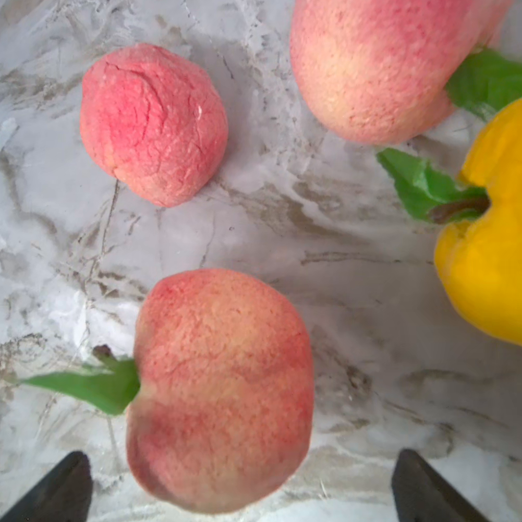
If I poke the green leaf seen at (491, 79) on its left side, will it slide toward the centre of the photo?
no
To slide the pink-red peach seen at (220, 409) until it touches the green leaf seen at (491, 79), which way, left or right, must the pink-red peach seen at (220, 409) be pushed as seen in the image?
right
